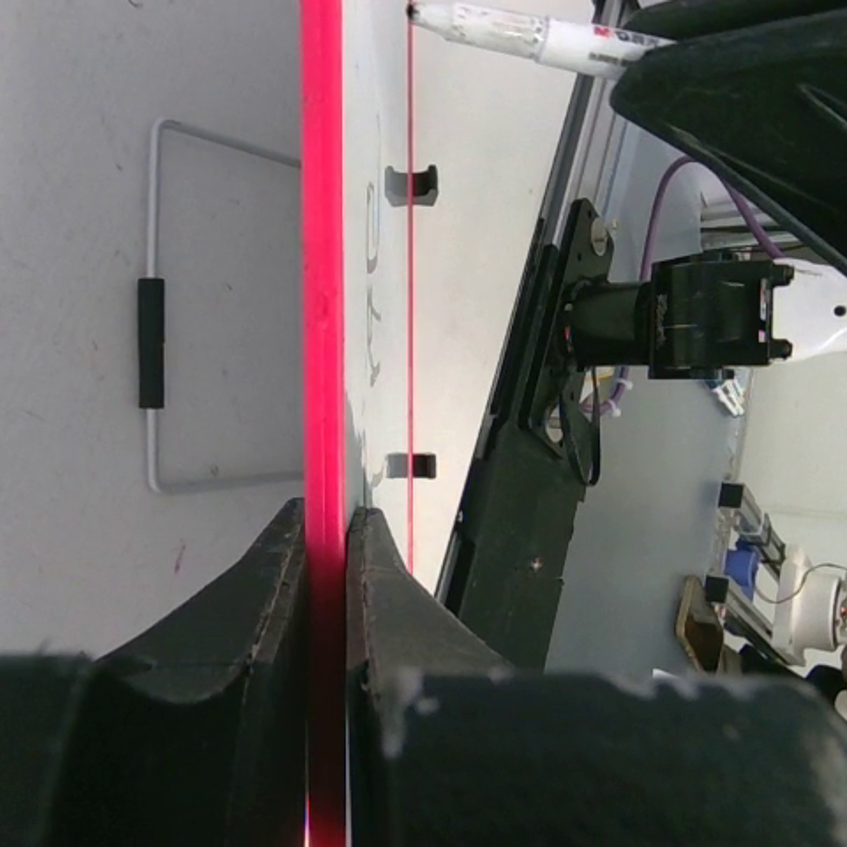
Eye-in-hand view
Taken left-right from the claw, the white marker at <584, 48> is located 2.1 inches to the right.
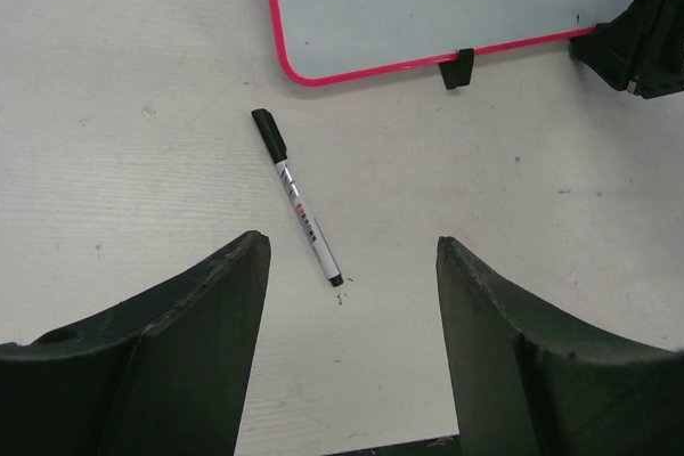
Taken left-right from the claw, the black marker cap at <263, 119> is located 2.8 inches to the left.
